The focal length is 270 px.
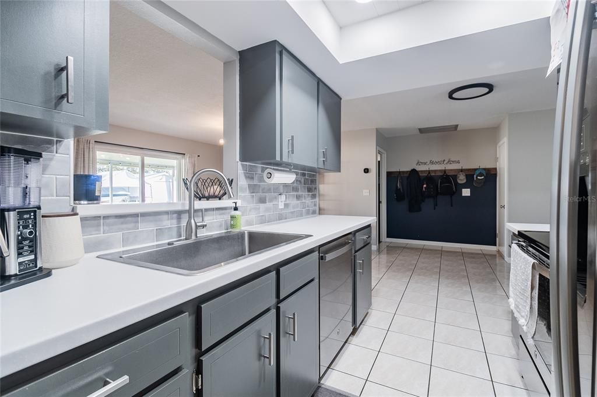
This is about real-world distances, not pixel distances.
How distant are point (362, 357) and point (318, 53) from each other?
225 centimetres

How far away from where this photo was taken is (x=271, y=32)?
178 cm

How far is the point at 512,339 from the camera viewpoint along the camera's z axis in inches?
85.0

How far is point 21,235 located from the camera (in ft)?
2.56

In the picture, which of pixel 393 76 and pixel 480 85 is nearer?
pixel 393 76

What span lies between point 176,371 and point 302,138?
1777 mm

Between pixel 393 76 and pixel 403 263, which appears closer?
pixel 393 76

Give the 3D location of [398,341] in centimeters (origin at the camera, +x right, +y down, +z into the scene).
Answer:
(79, 113, 215)

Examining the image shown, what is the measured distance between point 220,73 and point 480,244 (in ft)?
19.3

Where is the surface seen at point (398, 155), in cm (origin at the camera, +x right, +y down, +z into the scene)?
(237, -102, 650)

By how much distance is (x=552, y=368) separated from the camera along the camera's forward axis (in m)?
0.59

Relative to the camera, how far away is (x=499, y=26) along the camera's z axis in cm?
174

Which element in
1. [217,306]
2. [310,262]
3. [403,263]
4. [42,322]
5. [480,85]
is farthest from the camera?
[403,263]

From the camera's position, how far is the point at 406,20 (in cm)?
203

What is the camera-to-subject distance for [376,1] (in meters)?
2.00

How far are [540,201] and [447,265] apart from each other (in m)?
1.74

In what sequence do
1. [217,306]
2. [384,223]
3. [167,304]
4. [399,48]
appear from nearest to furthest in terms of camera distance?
[167,304] < [217,306] < [399,48] < [384,223]

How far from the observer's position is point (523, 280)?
4.87ft

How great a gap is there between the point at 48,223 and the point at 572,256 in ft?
4.60

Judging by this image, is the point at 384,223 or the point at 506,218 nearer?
the point at 506,218

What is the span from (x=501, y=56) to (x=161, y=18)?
2390 millimetres

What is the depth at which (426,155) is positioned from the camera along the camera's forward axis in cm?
623

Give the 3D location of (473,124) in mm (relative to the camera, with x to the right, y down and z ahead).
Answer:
(3419, -1450, 5363)
